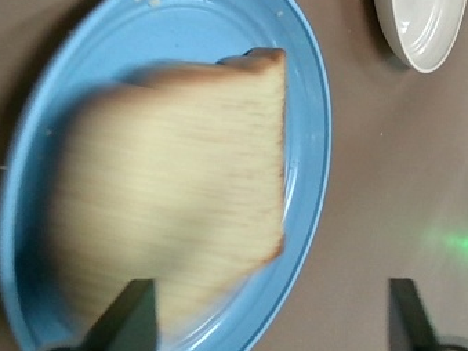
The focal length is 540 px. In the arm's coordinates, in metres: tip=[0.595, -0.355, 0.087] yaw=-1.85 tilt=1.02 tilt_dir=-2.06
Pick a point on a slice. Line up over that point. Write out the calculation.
Slice: pixel (169, 192)
Spot straight below the gripper: (131, 244)
Error right in the image ≈ 0.019 m
Error up in the image ≈ 0.014 m
Image right, in the arm's axes = (cos(yaw), sin(yaw)) = (cos(-1.85), sin(-1.85)) = (-0.276, -0.961)
Image up, in the arm's axes = (-sin(yaw), cos(yaw)) = (0.961, -0.276)
Move = error right · image right + error up · image up = 0.019 · (-0.276, -0.961) + 0.014 · (0.961, -0.276) = (0.008, -0.022) m
Target = tip + move = (0.595, -0.355) + (0.008, -0.022) = (0.603, -0.377) m
Distance to move = √(0.008² + (-0.022)²) = 0.023 m
Lined up to begin with (within 0.02 m)? 0.023 ≥ 0.02, so no
